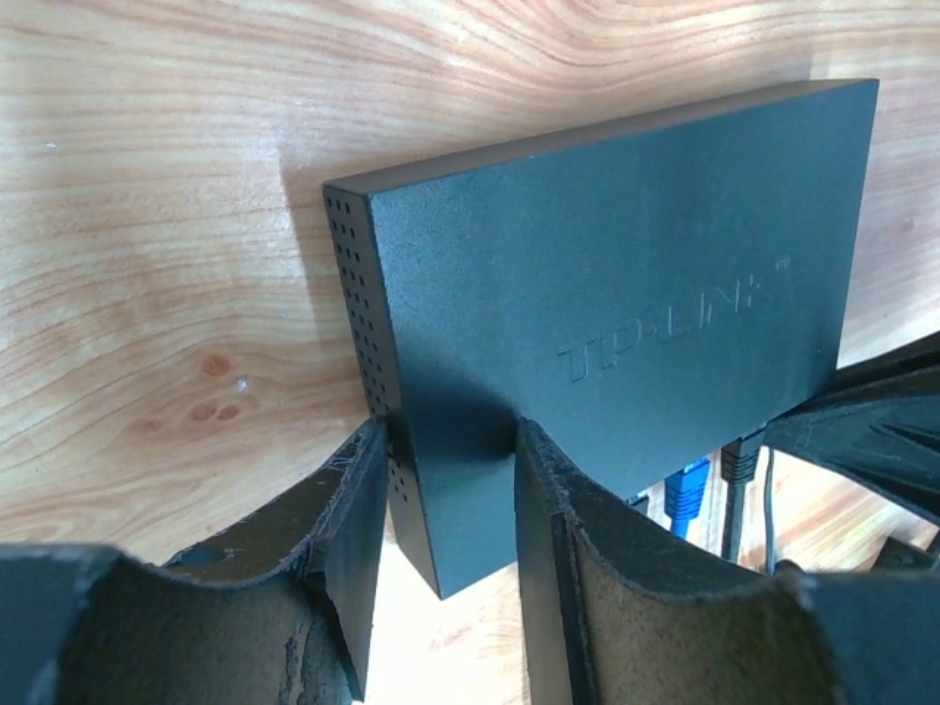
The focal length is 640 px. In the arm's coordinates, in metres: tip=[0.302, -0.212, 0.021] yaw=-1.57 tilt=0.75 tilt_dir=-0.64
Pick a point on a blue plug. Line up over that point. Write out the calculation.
Blue plug: pixel (679, 513)
Spot straight below the gripper: (448, 432)
Gap right in the picture ~ 0.106 m
Gap up in the picture ~ -0.060 m
Picture right, in the arm's axes = (cos(yaw), sin(yaw)) = (cos(-1.57), sin(-1.57)) = (0.001, -1.000)
Picture up, in the arm's axes = (-sin(yaw), cos(yaw)) = (1.000, 0.001)
Move = gap right * picture right + gap up * picture up = 0.106 * (0.001, -1.000) + (-0.060) * (1.000, 0.001) = (-0.060, -0.106) m
Target = tip + move = (0.302, -0.212) + (-0.060, -0.106) = (0.242, -0.318) m
Distance to move = sqrt((-0.060)**2 + (-0.106)**2) = 0.122 m
Lined up before moving (within 0.02 m)? 0.122 >= 0.02, so no
